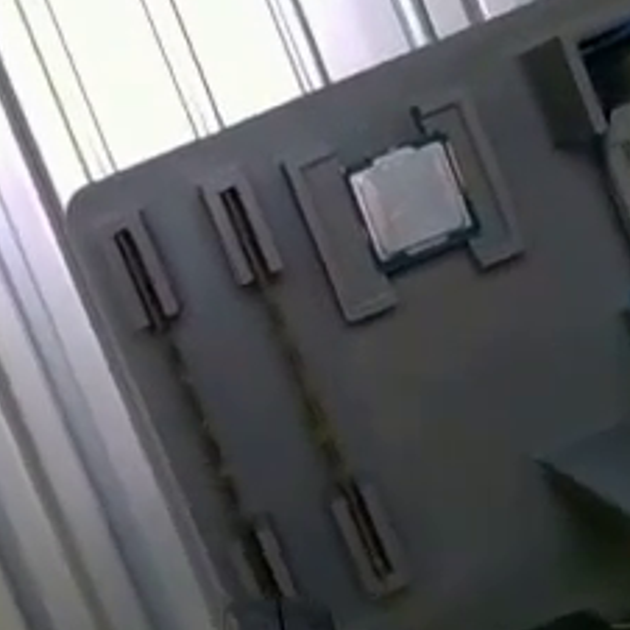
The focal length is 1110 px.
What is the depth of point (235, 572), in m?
0.366
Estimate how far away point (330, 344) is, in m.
0.369
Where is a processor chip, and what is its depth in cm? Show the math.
Position in the image: (411, 202)
Opposite edges: (393, 152), (431, 254)
Span in the image = √((431 − 393)² + (254 − 152)²) = 109 px
Real span ≈ 3.5 cm
Depth = focal length × real span / span in the image = 1110 × 3.5 / 109 = 35.6 cm
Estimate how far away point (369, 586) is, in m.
0.357
